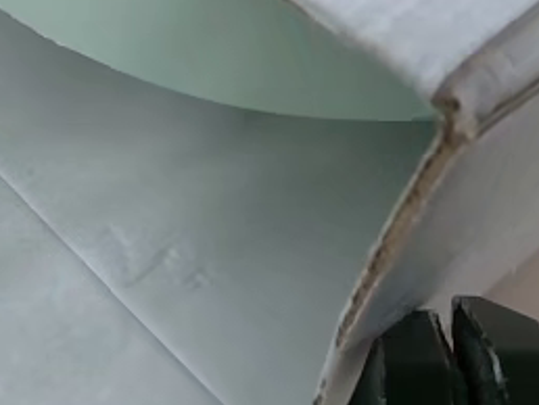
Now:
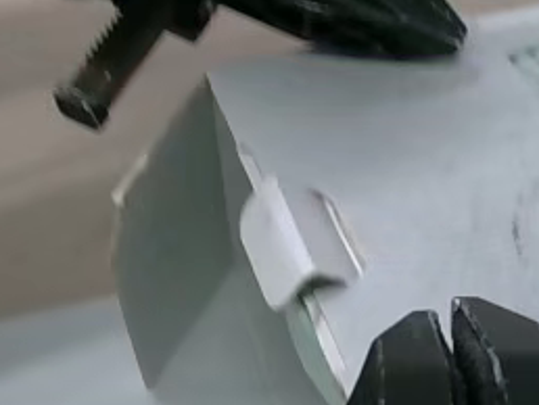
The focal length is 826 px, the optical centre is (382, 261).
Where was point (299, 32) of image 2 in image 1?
out of view
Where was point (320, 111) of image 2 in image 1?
out of view
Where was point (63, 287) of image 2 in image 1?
out of view
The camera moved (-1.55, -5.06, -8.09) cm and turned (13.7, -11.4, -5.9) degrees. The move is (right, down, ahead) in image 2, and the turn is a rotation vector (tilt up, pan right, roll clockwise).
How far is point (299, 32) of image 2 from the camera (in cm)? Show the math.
Match in image 1: out of view, so can't triangulate
Depth by eye ≈ 22.4 cm
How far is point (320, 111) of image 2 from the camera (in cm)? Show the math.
Match in image 1: out of view, so can't triangulate
Depth by eye ≈ 21.1 cm
